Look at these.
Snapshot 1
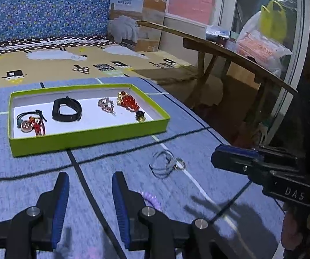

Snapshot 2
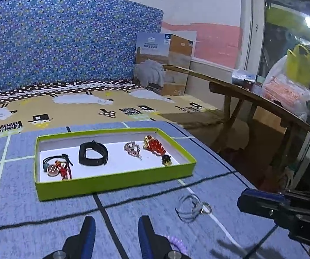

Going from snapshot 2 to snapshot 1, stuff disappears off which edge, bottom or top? Top.
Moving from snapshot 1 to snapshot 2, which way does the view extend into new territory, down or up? Up.
